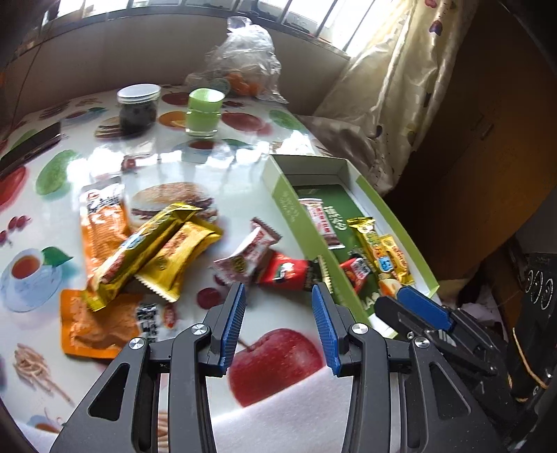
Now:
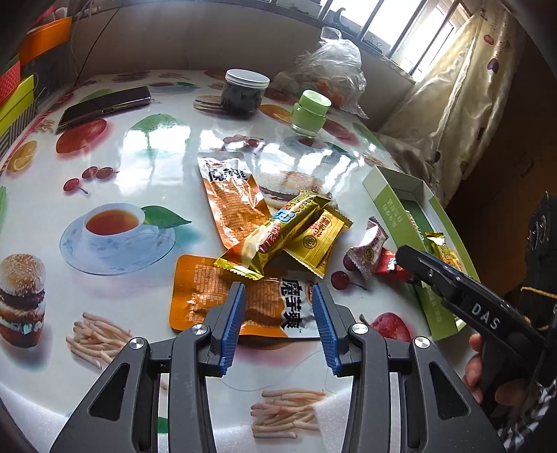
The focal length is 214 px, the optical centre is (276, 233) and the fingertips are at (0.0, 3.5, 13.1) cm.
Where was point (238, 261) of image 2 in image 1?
[92, 292]
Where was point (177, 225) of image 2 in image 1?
[62, 262]
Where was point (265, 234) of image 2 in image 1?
[109, 265]
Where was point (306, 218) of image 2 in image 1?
[162, 237]
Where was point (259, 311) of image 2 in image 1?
[118, 337]
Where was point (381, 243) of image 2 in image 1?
[263, 248]
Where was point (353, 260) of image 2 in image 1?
[220, 275]
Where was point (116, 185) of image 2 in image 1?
[28, 231]
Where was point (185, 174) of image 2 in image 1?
[74, 210]
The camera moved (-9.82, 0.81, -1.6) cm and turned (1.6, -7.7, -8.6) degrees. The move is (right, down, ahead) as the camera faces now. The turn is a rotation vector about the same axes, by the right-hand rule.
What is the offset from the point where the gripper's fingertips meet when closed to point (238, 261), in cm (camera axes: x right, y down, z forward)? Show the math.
In image 1: (92, 292)
Lens distortion: too large to triangulate
Depth ≈ 14.1 cm
Right of the camera = (x - centre x) × depth / focal length = (238 - 276) × 14.1 / 214 = -2.5 cm
Down from the camera = (y - centre y) × depth / focal length = (261 - 233) × 14.1 / 214 = 1.8 cm
Offset = (right, down, depth) - fingertips = (-2.5, 1.8, 14.1) - (0.0, 3.5, 13.1) = (-2.5, -1.7, 1.0) cm
Between the fingers? maybe
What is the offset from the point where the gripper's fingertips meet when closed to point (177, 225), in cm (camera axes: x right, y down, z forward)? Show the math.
In image 1: (62, 262)
Lens distortion: too large to triangulate
Depth ≈ 16.0 cm
Right of the camera ≈ -8.1 cm
Down from the camera ≈ -0.7 cm
Offset = (right, down, depth) - fingertips = (-8.1, -0.7, 16.0) - (0.0, 3.5, 13.1) = (-8.1, -4.2, 2.9) cm
Between the fingers? no
